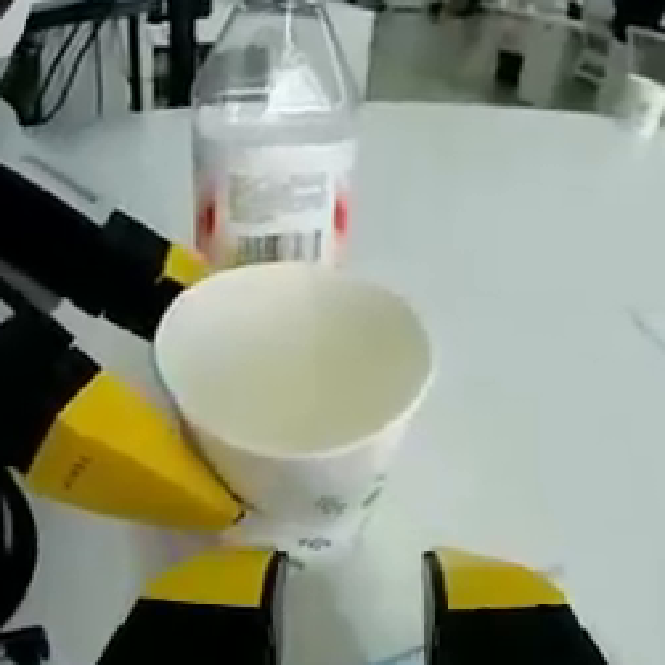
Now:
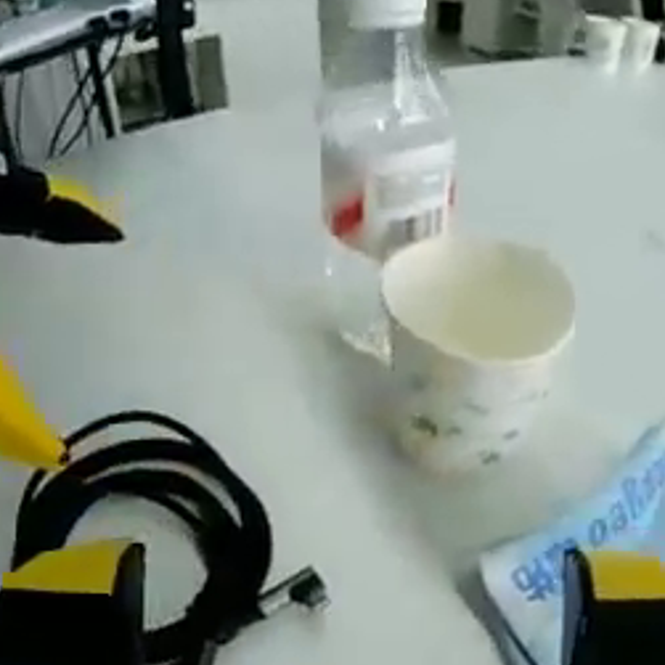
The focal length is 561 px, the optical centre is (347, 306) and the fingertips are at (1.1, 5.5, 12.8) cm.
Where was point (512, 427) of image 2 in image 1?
[316, 534]
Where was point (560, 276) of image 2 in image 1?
[420, 345]
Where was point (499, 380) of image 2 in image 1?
[275, 474]
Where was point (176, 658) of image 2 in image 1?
out of view
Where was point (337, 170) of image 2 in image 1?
[198, 167]
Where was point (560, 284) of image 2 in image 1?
[414, 355]
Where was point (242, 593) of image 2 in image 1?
out of view
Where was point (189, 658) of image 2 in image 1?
out of view
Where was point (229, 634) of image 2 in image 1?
out of view
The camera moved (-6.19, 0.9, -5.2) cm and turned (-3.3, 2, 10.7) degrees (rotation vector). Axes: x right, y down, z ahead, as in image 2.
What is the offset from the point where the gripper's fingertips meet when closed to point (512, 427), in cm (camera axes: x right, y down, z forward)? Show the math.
Same point in image 1: (316, 534)
Lens distortion: noticeable, but triangulation still works here
With the camera's turn undone = (316, 534) rotated by (3.3, -2, -10.7) degrees = (336, 501)
Parallax in x = 336 − 512 = -176 px
Pixels from centre = 336 − 347 = -11 px
Depth = (focal length × move right − pixels from centre × move ahead) ÷ parallax = (561 × (-6.19) − (-11) × (-5.2)) ÷ (-176) = (-3472.59 − 57.2) ÷ (-176) = -3529.79 ÷ (-176) = 20.1 cm
Right of the camera ≈ 6.2 cm
Down from the camera ≈ 4.6 cm
From the fingertips = (right, down, depth) − fingertips = (6.2, 4.6, 20.1) − (1.1, 5.5, 12.8) = (5.1, -0.9, 7.3) cm
Between the fingers? no
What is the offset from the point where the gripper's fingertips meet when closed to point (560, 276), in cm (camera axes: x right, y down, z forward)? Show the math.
Same point in image 1: (420, 345)
Lens distortion: small
With the camera's turn undone = (420, 345) rotated by (3.3, -2, -10.7) degrees = (403, 300)
Parallax in x = 403 − 560 = -157 px
Pixels from centre = 403 − 347 = 56 px
Depth = (focal length × move right − pixels from centre × move ahead) ÷ parallax = (561 × (-6.19) − 56 × (-5.2)) ÷ (-157) = (-3472.59 − (-291.2)) ÷ (-157) = -3181.39 ÷ (-157) = 20.3 cm
Right of the camera ≈ 8.1 cm
Down from the camera ≈ -1.1 cm
From the fingertips = (right, down, depth) − fingertips = (8.1, -1.1, 20.3) − (1.1, 5.5, 12.8) = (7.0, -6.6, 7.5) cm
Between the fingers? no
